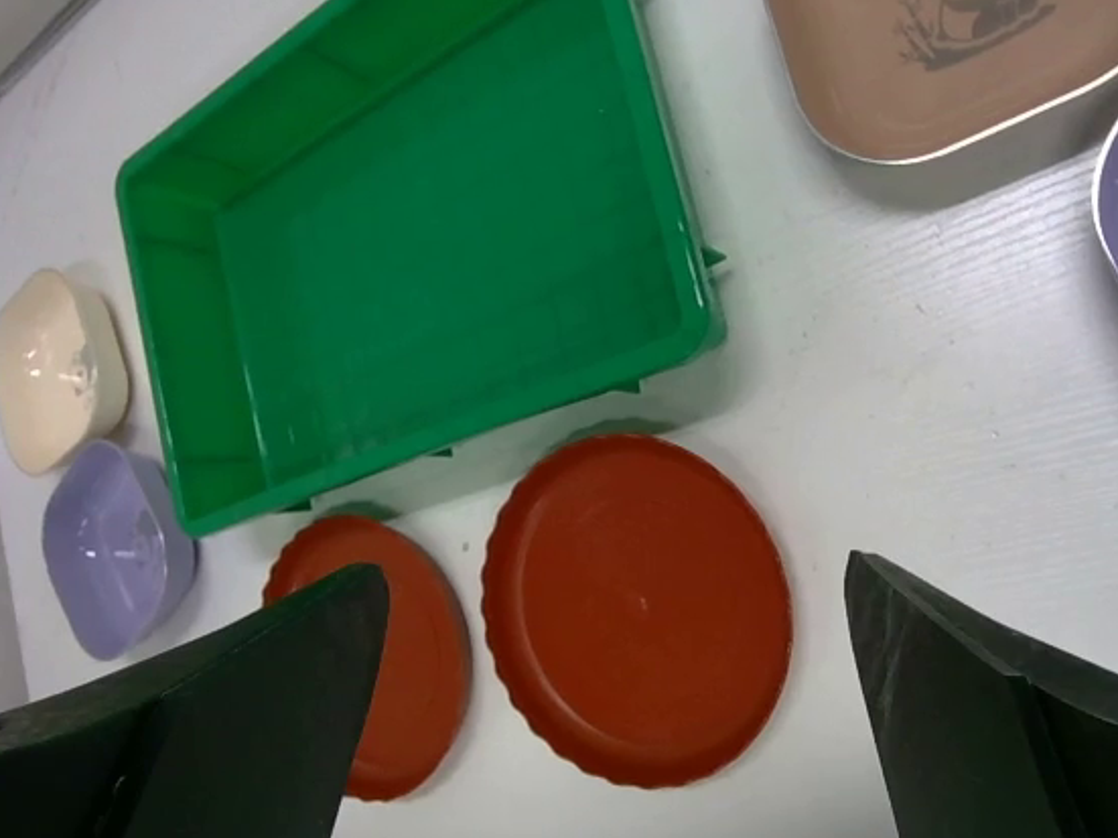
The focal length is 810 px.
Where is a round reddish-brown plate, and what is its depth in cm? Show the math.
Position in the image: (636, 607)
Opposite edges: (637, 437), (637, 784)
Apparent span = 784 - 437 = 347 px
Physical span ≈ 17.3 cm
Distance from the camera = focal length × physical span / apparent span = 810 × 17.3 / 347 = 40.4 cm
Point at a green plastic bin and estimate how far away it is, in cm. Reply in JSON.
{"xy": [416, 238], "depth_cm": 46.7}
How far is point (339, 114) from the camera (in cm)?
48.5
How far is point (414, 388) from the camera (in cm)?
47.0
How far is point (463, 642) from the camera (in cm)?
45.7
